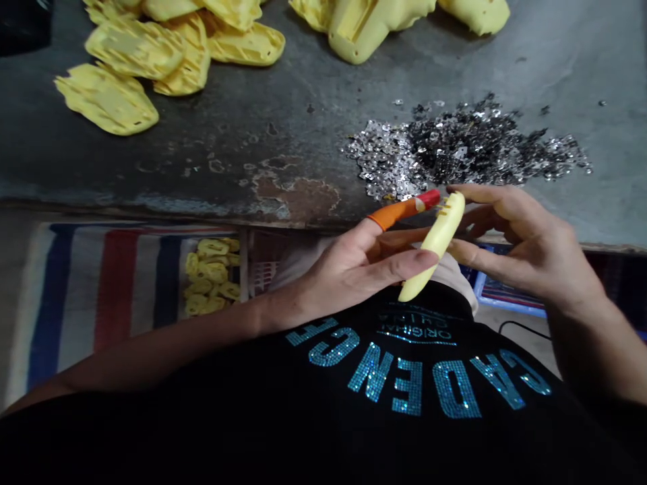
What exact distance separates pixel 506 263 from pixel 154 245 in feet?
3.57

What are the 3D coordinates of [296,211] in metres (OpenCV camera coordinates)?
(-0.028, -0.046, 0.259)

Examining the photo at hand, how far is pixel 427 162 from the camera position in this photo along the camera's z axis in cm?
22.0

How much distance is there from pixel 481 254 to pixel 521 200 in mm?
56

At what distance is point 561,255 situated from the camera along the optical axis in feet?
0.35

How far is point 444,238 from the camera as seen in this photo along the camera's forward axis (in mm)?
134

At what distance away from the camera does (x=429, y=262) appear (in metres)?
0.12

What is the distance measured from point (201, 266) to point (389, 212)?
40.57 inches

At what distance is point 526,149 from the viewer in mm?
205

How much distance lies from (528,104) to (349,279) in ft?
1.18

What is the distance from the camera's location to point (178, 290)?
1058 millimetres

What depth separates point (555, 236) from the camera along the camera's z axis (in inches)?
4.18

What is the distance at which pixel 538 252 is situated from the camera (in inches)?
4.45

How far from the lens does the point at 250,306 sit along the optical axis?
0.621ft

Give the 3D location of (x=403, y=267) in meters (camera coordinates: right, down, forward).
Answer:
(0.049, 0.021, 0.129)

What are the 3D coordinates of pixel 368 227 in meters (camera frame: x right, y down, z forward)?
(0.033, -0.015, 0.158)

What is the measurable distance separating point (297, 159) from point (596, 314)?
330 mm
